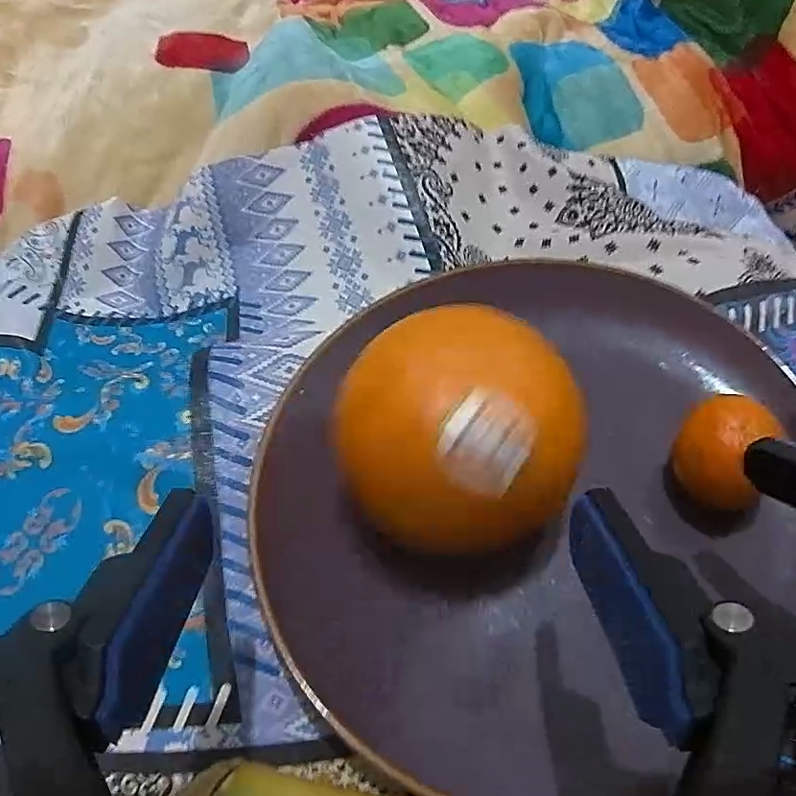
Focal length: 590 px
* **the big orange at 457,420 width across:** 6.4 centimeters
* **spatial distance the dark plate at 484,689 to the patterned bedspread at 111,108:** 43.3 centimeters
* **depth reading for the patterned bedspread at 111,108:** 38.2 centimeters
